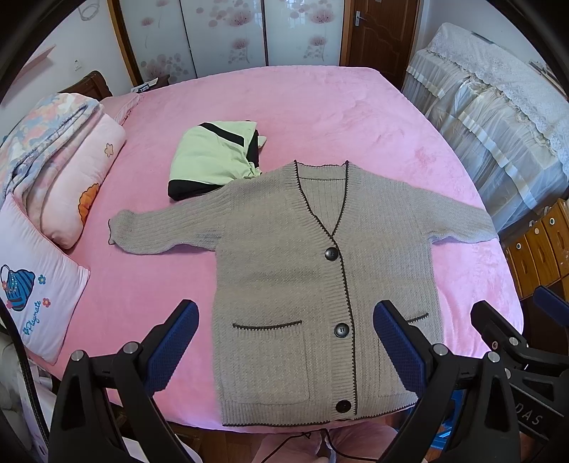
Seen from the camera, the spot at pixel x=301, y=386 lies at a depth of 0.34m.
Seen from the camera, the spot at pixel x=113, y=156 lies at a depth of 0.69m.
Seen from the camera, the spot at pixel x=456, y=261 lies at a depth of 0.45m.
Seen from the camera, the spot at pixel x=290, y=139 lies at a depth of 0.68m.
